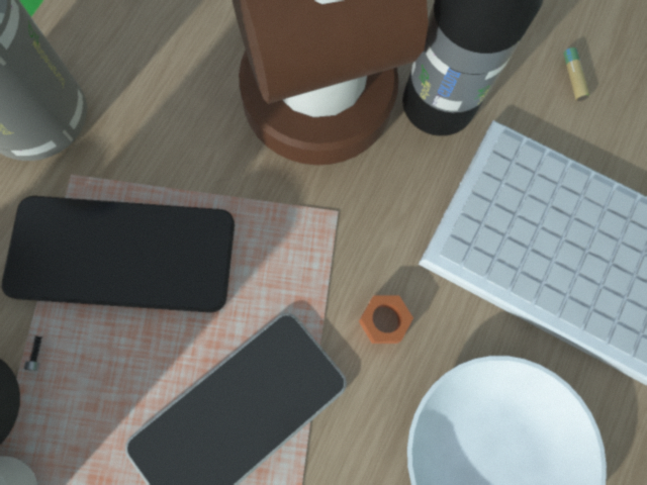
Of the battery at pixel (x=576, y=74) and the phone at pixel (x=239, y=410), the one sitting further away is the battery.
Along the camera's viewing axis, the bolt at pixel (x=33, y=358) is 40.0 cm out.
The camera's distance to the surface at (x=209, y=262) comes out to 42.0 cm.
Subtracting the depth of the surface at (x=492, y=63) from that of the surface at (x=406, y=144) gives 9.6 cm.
The depth of the surface at (x=253, y=127) is 44.7 cm.
From the battery at pixel (x=576, y=74) to the bolt at pixel (x=33, y=358) it is 46.5 cm.
The surface at (x=370, y=94) has a depth from the camera of 43.2 cm.
The photo places the surface at (x=481, y=362) at a depth of 39.2 cm.
